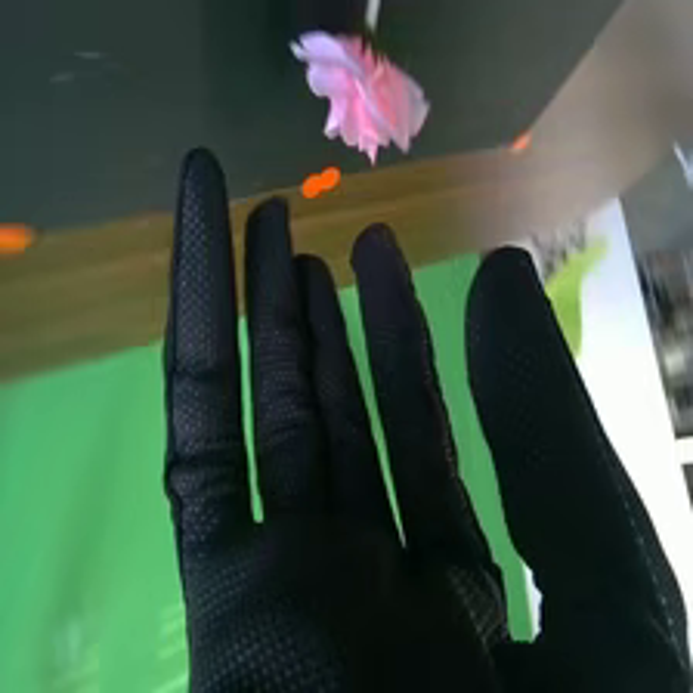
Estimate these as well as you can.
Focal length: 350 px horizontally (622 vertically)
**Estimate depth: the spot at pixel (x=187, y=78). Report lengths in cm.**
13.5 cm

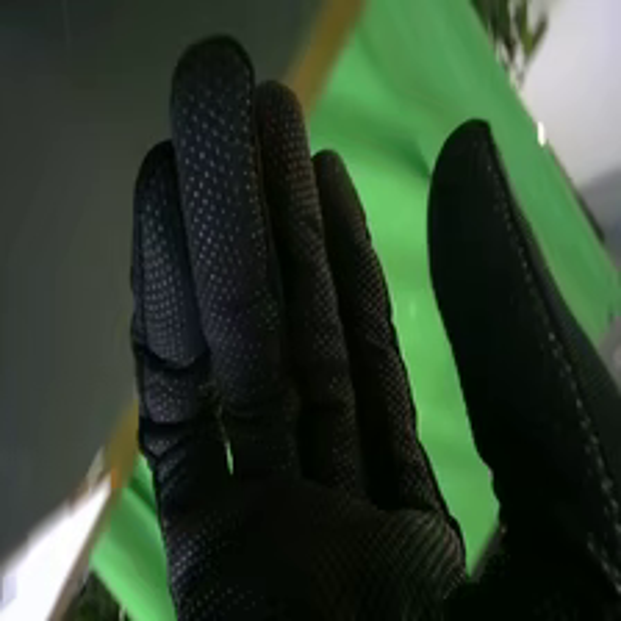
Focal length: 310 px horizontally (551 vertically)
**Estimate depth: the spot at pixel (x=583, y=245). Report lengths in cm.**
124.5 cm

